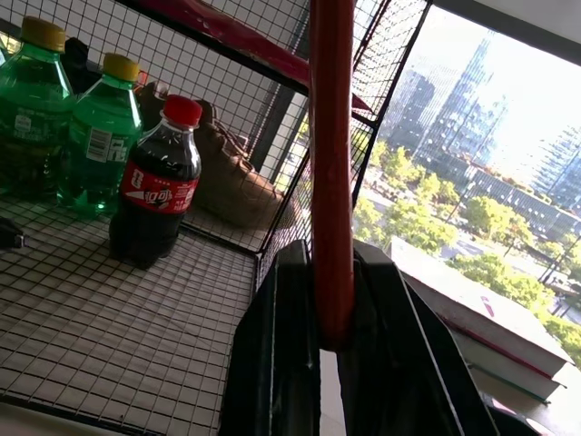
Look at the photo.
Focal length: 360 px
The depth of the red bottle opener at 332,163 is 7 centimeters.
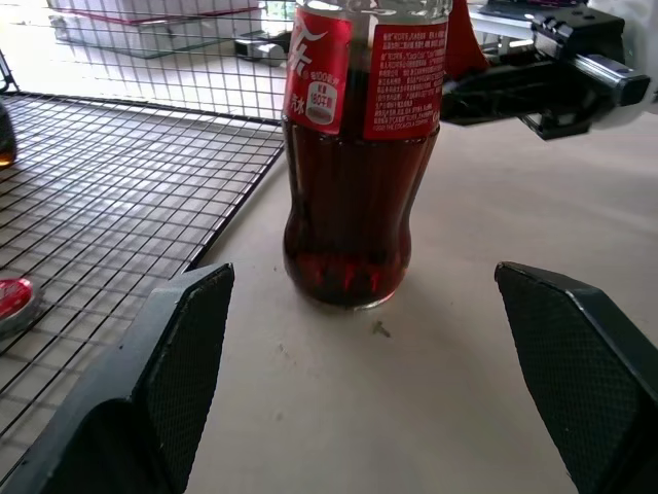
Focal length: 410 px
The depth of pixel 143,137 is 30 centimeters.
